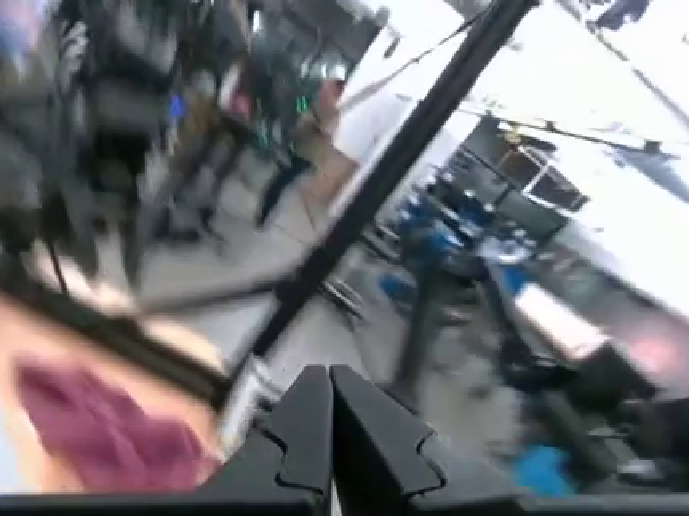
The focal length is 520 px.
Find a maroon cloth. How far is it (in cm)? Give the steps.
Location: (135, 452)
Opposite edges: (80, 477), (126, 394)
Span in the image = √((126 - 80)² + (477 - 394)²) = 95 px
True span ≈ 10.9 cm
Depth = focal length × true span / span in the image = 520 × 10.9 / 95 = 59.7 cm
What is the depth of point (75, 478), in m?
0.530
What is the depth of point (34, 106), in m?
1.105
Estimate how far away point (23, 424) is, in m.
0.546
